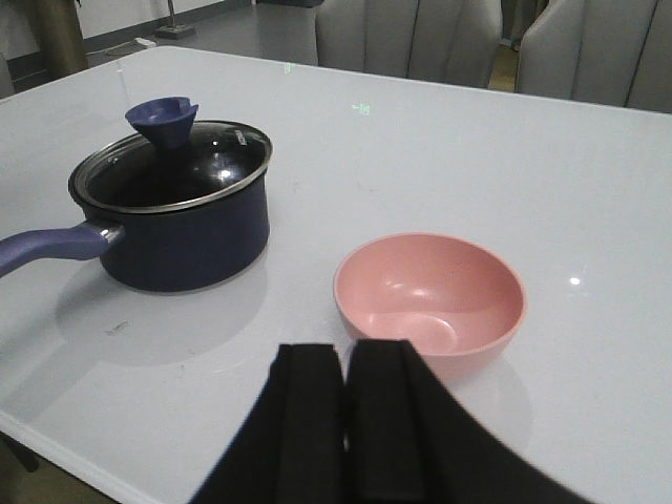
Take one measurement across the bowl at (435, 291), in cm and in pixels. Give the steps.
Actual size ≈ 13.4 cm
Edges: (346, 258), (512, 337)
Apparent size = √((512 − 346)² + (337 − 258)²) = 184 px
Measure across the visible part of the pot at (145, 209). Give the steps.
Actual size ≈ 15.8 cm
Edges: (130, 284), (147, 102)
Apparent size = √((147 − 130)² + (284 − 102)²) = 183 px
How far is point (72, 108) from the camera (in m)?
0.83
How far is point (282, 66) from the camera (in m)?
1.00
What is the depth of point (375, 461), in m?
0.07
